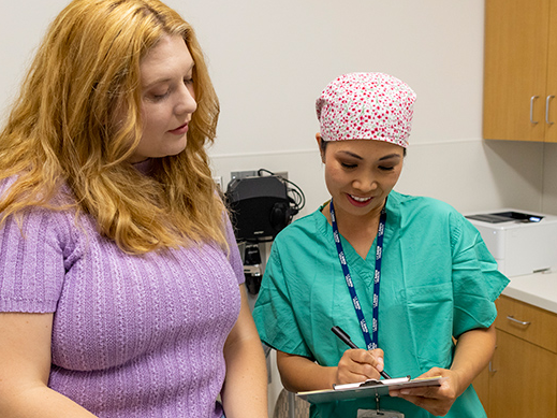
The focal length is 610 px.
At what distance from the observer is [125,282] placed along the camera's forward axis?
1005 millimetres

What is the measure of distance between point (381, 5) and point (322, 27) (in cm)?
30

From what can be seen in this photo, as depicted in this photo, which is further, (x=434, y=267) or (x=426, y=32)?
(x=426, y=32)

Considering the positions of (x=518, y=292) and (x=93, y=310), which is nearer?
(x=93, y=310)

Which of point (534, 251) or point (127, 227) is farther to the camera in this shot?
point (534, 251)

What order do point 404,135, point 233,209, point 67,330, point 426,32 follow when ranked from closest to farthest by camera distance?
point 67,330, point 404,135, point 233,209, point 426,32

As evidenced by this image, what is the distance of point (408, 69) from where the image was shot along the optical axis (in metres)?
2.66

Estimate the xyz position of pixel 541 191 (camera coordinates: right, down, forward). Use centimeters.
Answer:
(133, -9, 305)

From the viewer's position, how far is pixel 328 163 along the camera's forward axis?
1.27 metres

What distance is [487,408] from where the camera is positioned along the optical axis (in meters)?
2.56

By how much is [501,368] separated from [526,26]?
145 cm

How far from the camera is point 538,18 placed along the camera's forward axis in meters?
2.55

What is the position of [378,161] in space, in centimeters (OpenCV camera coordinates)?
(20, -10, 122)

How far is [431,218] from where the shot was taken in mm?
1348

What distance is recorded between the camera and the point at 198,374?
110 centimetres

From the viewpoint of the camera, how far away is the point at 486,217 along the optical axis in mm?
2634

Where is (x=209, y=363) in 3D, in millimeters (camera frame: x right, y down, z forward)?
(-128, 289, 1134)

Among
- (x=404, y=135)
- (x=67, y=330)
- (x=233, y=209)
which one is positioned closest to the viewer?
(x=67, y=330)

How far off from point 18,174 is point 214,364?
0.49 m

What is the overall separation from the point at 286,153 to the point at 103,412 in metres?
1.60

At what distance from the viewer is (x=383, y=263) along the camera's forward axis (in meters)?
1.33

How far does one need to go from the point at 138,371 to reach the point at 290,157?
5.15ft

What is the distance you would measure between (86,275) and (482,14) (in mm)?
2422
